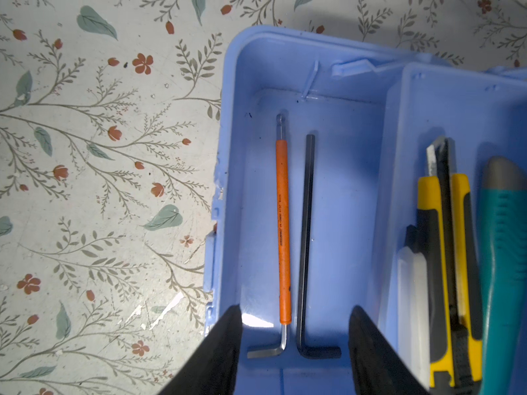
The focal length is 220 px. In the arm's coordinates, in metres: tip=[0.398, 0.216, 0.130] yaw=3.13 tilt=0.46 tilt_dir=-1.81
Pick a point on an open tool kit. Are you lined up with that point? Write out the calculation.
Open tool kit: at (347, 205)
Going straight down, the gripper lands at: (280, 249)
Offset right in the image ≈ 0.065 m
Offset up in the image ≈ 0.036 m
Image right, in the arm's axes = (cos(yaw), sin(yaw)) = (cos(3.13), sin(3.13)) = (-1.000, 0.012)
Image up, in the arm's axes = (-sin(yaw), cos(yaw)) = (-0.012, -1.000)
Move = offset right × image right + offset up × image up = 0.065 × (-1.000, 0.012) + 0.036 × (-0.012, -1.000) = (-0.065, -0.035) m
Target = tip + move = (0.398, 0.216) + (-0.065, -0.035) = (0.333, 0.181) m
Distance to move = √((-0.065)² + (-0.035)²) = 0.074 m
Lined up (within 0.02 m)? 0.074 ≥ 0.02, so no
